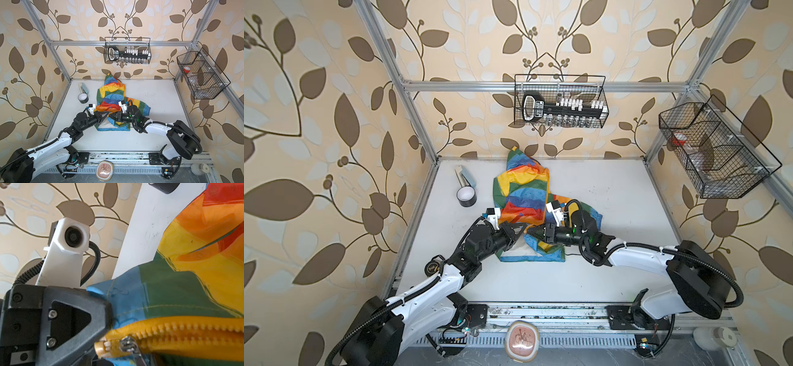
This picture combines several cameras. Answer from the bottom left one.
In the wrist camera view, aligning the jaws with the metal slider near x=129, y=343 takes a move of 7 mm to the right and 11 mm up.
